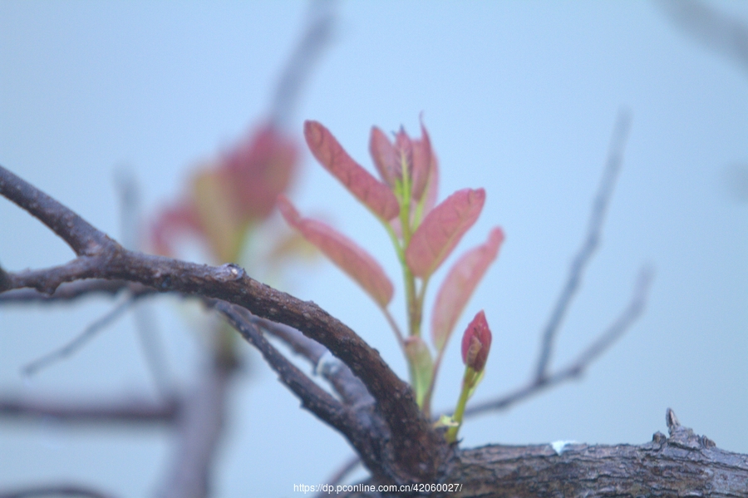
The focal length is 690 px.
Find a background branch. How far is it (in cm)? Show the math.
Pixel: (579, 359)
Edges: (466, 416), (651, 283)
Span in pixels = sqrt((651 - 466)^2 + (416 - 283)^2) = 228 px
Physical span: about 7.6 cm
Depth = focal length * physical span / span in pixels = 690 * 7.6 / 228 = 23.0 cm
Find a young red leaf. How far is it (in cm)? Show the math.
Pixel: (461, 287)
Edges: (431, 338), (496, 229)
Span in pixels = sqrt((496 - 431)^2 + (338 - 229)^2) = 127 px
Physical span: about 3.2 cm
Depth = focal length * physical span / span in pixels = 690 * 3.2 / 127 = 17.4 cm
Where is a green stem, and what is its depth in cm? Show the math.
Pixel: (461, 403)
Edges: (450, 442), (472, 367)
Span in pixels = sqrt((472 - 450)^2 + (442 - 367)^2) = 78 px
Physical span: about 1.7 cm
Depth = focal length * physical span / span in pixels = 690 * 1.7 / 78 = 15.0 cm
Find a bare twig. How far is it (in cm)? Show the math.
Pixel: (588, 243)
Edges: (538, 377), (627, 113)
Span in pixels = sqrt((627 - 538)^2 + (377 - 113)^2) = 279 px
Physical span: about 8.3 cm
Depth = focal length * physical span / span in pixels = 690 * 8.3 / 279 = 20.5 cm
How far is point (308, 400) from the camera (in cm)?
14.2
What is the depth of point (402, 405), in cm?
14.0
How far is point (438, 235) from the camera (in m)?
0.15
